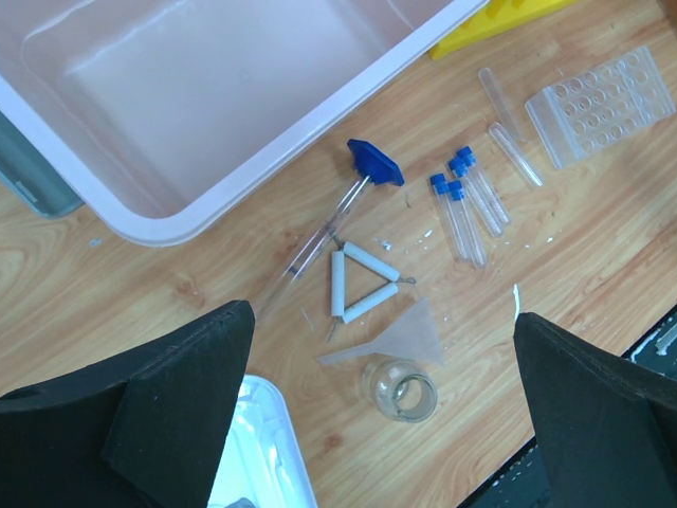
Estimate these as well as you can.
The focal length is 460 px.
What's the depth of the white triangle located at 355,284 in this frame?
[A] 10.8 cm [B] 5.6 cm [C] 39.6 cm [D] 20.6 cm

C

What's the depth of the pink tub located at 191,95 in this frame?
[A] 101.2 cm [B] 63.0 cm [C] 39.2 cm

C

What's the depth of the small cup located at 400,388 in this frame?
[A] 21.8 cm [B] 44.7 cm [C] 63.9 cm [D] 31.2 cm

D

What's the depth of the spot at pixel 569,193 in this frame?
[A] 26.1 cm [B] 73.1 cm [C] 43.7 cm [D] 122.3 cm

C

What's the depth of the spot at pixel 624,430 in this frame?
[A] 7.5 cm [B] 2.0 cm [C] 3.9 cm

A

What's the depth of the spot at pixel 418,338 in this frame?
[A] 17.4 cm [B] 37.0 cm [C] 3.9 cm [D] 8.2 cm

B

